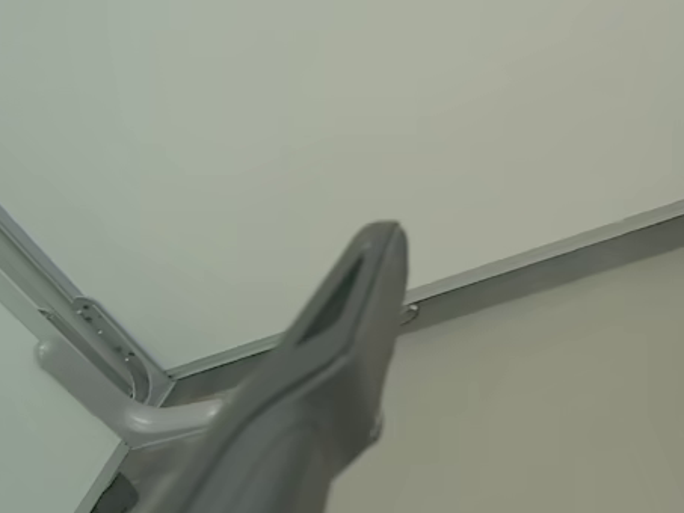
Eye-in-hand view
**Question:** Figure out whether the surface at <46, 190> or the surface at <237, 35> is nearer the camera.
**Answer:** It looks like the surface at <237, 35> is nearer.

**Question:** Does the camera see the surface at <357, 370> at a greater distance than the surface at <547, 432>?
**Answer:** no

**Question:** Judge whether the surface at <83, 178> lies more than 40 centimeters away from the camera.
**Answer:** yes

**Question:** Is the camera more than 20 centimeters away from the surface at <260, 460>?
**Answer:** no

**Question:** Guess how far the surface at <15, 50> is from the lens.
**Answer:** 91.3 centimeters or so.

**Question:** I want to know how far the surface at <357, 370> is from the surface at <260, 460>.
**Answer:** I get 1.6 centimeters.

